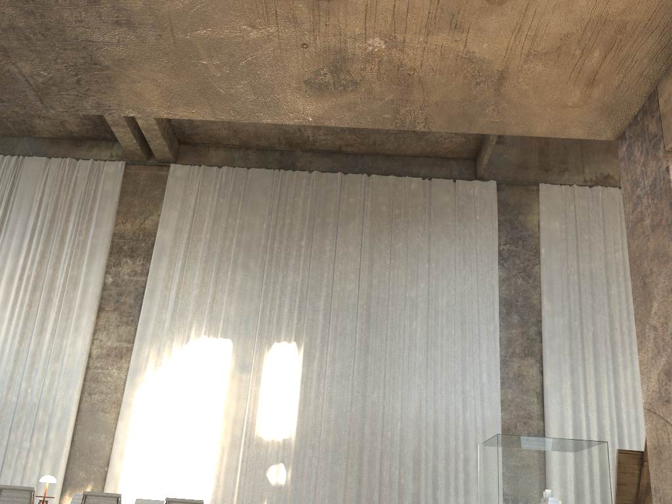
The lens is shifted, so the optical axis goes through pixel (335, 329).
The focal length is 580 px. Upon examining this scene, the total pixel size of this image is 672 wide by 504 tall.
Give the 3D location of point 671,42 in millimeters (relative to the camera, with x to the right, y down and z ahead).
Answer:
(2078, -1780, 3577)

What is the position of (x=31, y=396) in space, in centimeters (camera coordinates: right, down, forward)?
(-630, 138, 1194)

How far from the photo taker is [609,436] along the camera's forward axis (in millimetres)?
11534

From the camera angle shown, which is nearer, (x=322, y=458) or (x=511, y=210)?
(x=322, y=458)

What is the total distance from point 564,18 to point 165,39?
2537mm

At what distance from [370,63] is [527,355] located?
9.42 metres

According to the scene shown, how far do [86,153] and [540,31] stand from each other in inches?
512

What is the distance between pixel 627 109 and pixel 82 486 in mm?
11280

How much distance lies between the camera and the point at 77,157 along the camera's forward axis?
14.0m

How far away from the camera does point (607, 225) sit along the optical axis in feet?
42.5

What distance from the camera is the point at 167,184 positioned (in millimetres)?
13493

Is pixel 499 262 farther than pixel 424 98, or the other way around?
pixel 499 262

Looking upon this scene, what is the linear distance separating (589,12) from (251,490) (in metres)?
9.86

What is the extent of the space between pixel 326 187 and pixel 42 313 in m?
6.88

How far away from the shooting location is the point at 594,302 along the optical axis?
1236cm

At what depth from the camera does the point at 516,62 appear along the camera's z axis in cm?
381

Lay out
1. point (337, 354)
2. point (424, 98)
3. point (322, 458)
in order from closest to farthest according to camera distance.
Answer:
point (424, 98), point (322, 458), point (337, 354)

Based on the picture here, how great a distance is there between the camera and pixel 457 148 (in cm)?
1344

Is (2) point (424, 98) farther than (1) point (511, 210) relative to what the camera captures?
No

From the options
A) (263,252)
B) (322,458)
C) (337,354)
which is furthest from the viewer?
(263,252)

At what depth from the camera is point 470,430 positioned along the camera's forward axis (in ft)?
37.8

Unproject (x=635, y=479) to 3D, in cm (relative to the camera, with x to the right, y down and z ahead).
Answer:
(214, 107, 411)

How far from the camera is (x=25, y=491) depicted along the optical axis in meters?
6.32
